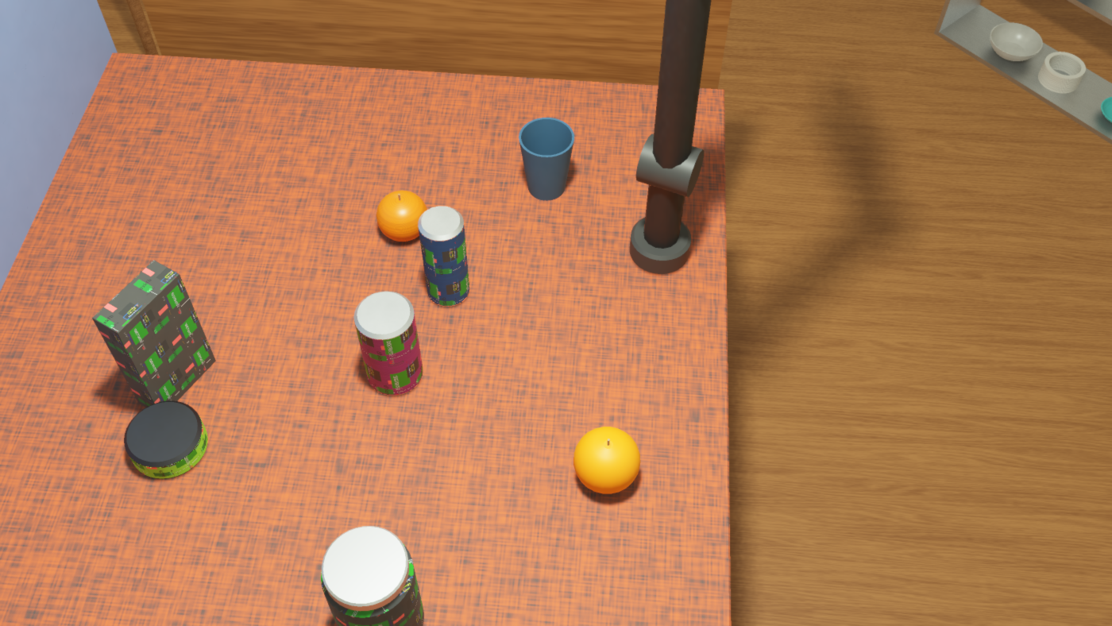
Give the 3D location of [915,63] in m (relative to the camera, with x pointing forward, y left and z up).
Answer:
(2.836, -0.905, 0.629)

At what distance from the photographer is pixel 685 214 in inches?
58.64

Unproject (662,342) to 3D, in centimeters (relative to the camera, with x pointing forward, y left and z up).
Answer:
(136.7, -13.0, -3.6)

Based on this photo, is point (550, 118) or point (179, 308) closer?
point (179, 308)

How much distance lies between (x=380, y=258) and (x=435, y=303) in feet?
0.35

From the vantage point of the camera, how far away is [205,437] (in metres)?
1.27

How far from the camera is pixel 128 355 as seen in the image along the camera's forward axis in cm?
120.0

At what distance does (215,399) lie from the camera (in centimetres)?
131.4

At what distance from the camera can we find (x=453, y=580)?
1.18 meters

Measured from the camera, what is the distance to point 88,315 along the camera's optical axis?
1.38m

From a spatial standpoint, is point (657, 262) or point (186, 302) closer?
point (186, 302)

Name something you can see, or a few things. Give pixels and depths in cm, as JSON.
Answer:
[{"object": "cup", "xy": [550, 168], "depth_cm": 144.1}]

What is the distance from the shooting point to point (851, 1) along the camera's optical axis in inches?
117.28

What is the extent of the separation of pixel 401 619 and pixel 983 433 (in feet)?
4.90

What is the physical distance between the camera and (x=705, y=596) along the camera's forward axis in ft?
3.86

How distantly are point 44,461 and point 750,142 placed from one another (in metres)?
1.83

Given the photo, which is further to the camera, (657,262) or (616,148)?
(616,148)

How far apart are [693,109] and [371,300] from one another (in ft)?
1.35
